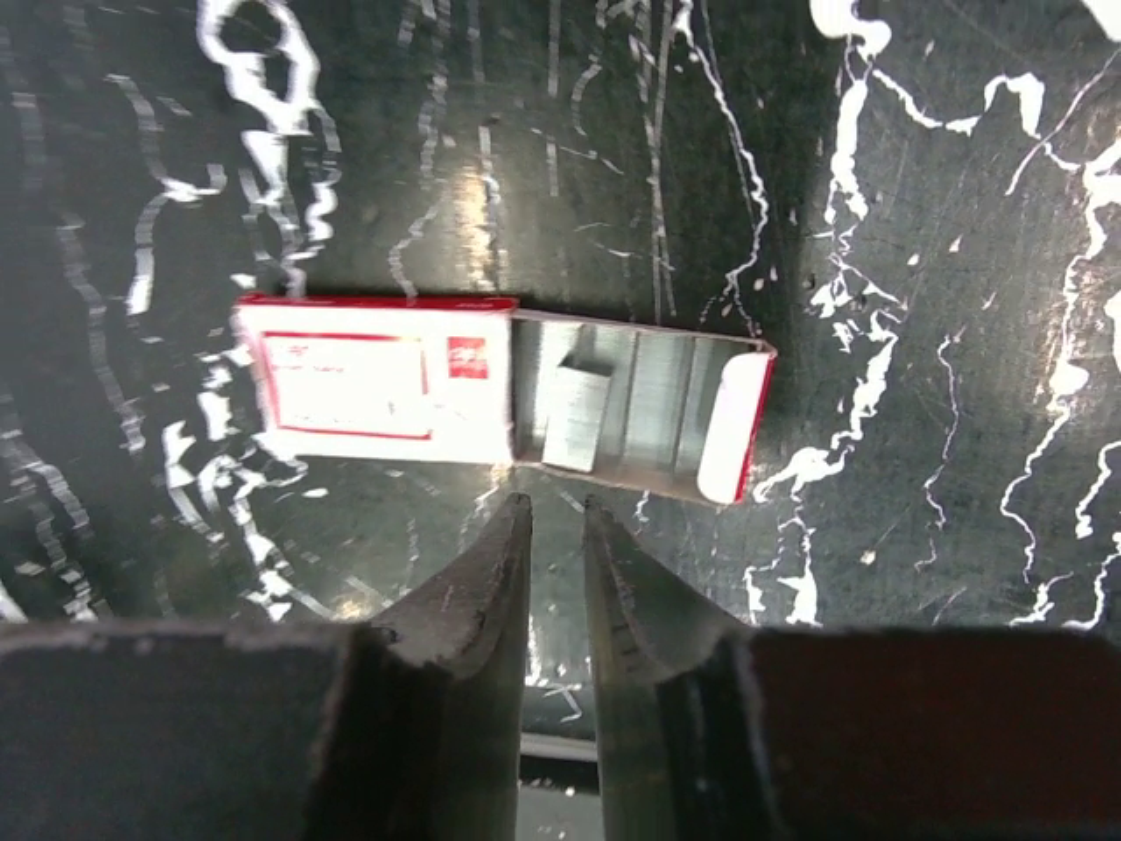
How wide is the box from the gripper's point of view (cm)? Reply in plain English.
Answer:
My estimate is 4.1 cm.
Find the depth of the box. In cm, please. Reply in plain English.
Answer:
It's roughly 16.2 cm from the lens.
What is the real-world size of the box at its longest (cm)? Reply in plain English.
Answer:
Estimated 12.2 cm.
